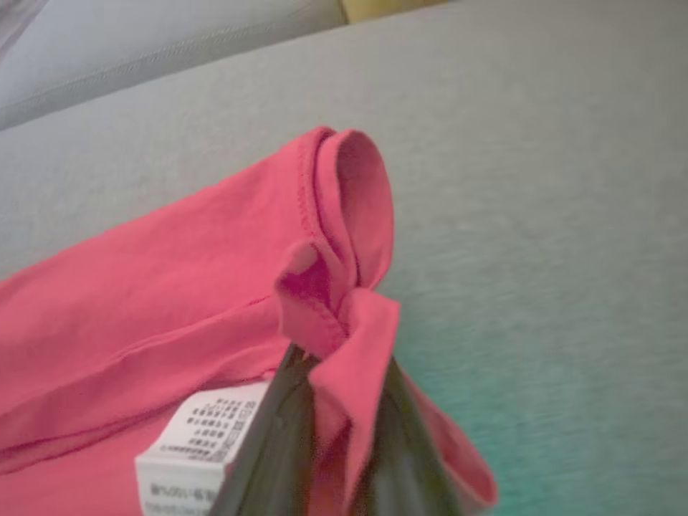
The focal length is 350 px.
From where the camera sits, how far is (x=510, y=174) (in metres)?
0.182

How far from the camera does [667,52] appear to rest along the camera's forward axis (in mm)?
226

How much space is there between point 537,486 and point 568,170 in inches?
5.68

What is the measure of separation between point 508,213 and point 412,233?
45 millimetres

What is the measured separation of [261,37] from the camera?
477 millimetres

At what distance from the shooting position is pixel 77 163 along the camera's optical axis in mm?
247

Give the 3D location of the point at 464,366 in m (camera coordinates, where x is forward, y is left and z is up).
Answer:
(0.136, -0.047, -0.042)

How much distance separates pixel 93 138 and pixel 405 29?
0.828 ft

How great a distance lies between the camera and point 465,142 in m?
0.198

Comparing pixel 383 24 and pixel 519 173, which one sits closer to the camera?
pixel 519 173

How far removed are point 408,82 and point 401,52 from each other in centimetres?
4.2

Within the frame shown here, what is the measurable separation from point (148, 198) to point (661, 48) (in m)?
0.333

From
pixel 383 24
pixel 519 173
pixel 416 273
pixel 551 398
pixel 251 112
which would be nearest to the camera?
pixel 551 398

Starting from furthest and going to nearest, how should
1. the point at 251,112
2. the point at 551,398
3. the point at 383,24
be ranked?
the point at 383,24
the point at 251,112
the point at 551,398

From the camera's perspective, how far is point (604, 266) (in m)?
0.149

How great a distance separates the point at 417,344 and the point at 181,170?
0.574ft

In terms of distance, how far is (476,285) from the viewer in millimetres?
152

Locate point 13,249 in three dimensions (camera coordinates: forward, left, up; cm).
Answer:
(20.6, 20.2, 0.6)

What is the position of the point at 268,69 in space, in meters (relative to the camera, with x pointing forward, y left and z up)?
(0.280, 0.058, 0.144)

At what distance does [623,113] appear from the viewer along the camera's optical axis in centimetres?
19.6

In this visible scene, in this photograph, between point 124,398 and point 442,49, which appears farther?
point 442,49

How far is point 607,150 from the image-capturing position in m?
0.183

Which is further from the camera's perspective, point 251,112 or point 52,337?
point 251,112
